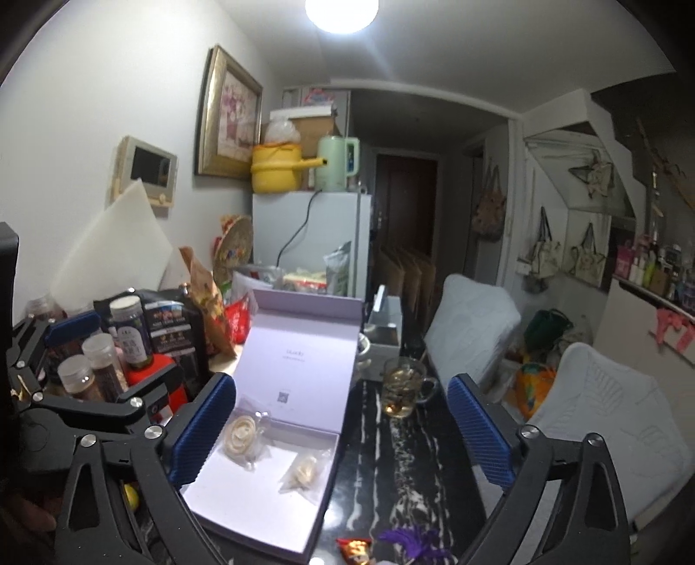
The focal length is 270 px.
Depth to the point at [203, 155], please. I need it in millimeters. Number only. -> 682
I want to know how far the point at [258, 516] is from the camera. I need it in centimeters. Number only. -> 27.9
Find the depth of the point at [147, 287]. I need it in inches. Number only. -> 20.7
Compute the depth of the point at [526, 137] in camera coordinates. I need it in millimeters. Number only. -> 1341
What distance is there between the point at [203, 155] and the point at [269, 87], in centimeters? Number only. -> 85.8
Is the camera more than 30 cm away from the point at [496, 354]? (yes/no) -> yes
